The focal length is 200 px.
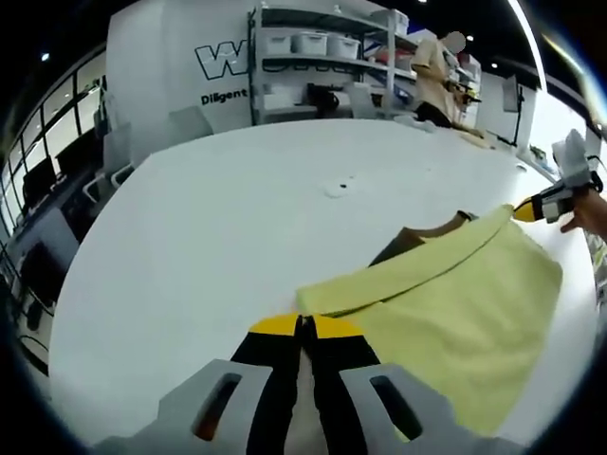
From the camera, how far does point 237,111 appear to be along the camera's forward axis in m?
1.95

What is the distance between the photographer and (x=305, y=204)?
0.25 m

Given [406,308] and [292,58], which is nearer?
[406,308]

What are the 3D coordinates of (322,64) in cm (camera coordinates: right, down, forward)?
(18.9, -207.9, 196.8)

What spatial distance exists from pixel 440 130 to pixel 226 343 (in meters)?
1.34

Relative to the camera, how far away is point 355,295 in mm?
136

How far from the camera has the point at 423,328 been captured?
0.11m

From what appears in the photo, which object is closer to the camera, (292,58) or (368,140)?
(368,140)

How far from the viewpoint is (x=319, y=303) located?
0.13m

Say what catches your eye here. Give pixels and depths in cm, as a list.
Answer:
- yellow garment [455,322]: 10.5 cm
- white worktop [219,217]: 23.2 cm

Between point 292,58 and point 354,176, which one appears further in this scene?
point 292,58

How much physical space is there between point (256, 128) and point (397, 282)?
71.9 cm

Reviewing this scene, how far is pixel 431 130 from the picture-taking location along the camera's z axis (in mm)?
764

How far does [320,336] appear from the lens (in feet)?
0.28

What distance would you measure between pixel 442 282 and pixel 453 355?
6.9 cm

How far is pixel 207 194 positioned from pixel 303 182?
0.489 feet

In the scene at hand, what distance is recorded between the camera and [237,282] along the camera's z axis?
159 mm

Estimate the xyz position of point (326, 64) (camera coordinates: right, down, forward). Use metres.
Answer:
(0.240, -2.100, 1.984)
